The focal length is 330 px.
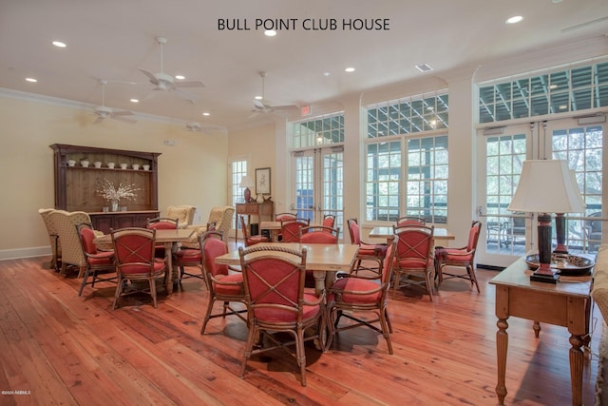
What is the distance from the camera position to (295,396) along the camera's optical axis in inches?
83.9

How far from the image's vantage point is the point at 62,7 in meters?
3.75

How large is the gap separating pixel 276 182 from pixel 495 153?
5101 mm

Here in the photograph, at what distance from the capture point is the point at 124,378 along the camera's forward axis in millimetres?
2363

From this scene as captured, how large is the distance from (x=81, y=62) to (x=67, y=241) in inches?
113

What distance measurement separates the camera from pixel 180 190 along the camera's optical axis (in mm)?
9375

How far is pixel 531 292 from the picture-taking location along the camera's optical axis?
1900 mm

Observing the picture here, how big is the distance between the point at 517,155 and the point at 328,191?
3888 mm

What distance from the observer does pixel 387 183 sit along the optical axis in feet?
22.8

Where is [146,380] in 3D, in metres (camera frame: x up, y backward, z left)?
(-1.25, -2.34, 1.11)

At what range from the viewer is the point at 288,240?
16.3 ft

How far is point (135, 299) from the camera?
423cm

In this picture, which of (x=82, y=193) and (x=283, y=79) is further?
(x=82, y=193)

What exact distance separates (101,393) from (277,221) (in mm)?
4668

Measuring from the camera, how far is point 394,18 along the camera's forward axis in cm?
404

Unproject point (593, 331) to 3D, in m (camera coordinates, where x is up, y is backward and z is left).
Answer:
(-1.13, -2.93, -2.56)

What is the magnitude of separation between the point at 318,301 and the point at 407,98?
5.37 m

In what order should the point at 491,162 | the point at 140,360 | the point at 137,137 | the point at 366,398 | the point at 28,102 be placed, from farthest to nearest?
1. the point at 137,137
2. the point at 28,102
3. the point at 491,162
4. the point at 140,360
5. the point at 366,398

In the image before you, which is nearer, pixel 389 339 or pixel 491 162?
pixel 389 339

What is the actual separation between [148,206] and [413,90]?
22.7 ft

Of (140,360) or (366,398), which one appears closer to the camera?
(366,398)

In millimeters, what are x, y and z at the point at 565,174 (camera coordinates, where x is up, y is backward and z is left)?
(168, -1949, -1541)

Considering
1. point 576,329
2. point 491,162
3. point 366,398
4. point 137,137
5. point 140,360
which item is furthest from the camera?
point 137,137
